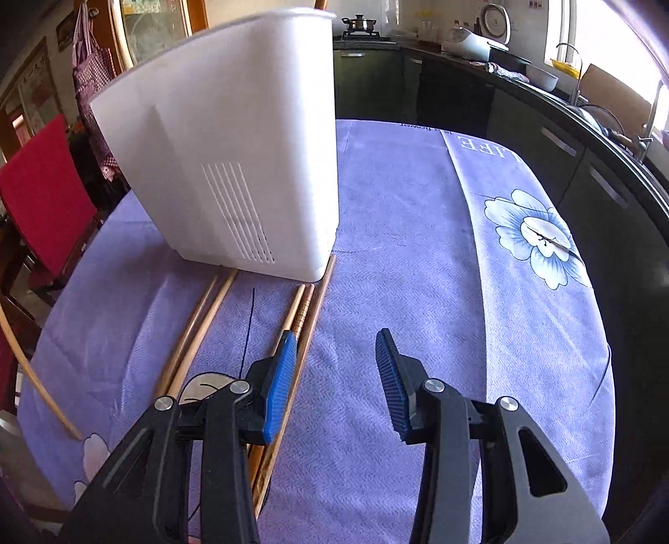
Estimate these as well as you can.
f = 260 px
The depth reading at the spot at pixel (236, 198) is 4.7in.
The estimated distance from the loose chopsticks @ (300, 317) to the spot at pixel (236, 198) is 3.2in.
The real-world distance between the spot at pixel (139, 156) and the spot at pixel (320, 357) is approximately 6.3in.
